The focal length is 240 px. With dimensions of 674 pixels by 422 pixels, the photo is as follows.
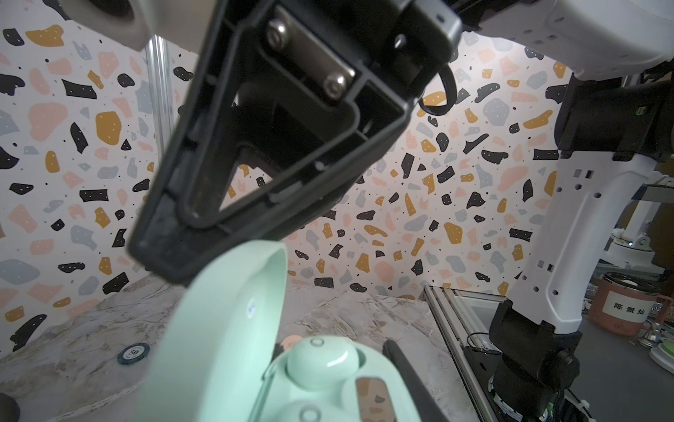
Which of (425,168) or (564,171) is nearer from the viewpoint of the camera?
(564,171)

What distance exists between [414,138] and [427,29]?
1.854 ft

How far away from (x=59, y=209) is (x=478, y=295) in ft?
3.11

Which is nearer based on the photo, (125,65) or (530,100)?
(125,65)

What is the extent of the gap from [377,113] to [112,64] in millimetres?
678

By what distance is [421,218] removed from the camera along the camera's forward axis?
632mm

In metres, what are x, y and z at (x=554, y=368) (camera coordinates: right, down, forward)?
(0.271, 0.165, 0.286)

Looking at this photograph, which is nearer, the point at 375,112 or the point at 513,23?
the point at 375,112

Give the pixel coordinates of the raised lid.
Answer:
[233, 310]

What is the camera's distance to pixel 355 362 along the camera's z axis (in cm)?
7.4

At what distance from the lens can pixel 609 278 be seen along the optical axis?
537 mm

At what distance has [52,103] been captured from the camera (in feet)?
1.32

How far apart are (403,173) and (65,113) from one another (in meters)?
0.69

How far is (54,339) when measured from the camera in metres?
0.40

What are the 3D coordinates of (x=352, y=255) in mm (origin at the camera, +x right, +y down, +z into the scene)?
(58, 90, 674)

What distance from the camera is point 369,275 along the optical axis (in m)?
0.68

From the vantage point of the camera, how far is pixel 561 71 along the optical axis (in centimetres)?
52.7

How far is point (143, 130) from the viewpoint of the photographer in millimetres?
569
